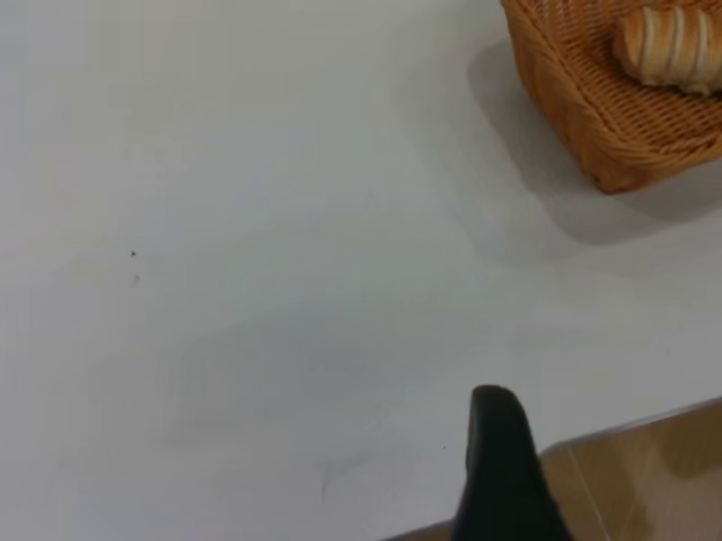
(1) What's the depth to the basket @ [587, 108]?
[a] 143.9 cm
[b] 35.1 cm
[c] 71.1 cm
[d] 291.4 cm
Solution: b
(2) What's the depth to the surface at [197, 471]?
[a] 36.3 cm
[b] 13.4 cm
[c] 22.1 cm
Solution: a
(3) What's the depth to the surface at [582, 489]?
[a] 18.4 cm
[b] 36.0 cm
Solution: b
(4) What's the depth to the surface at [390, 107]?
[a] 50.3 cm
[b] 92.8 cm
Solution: a
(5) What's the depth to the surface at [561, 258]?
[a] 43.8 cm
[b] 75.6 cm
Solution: a
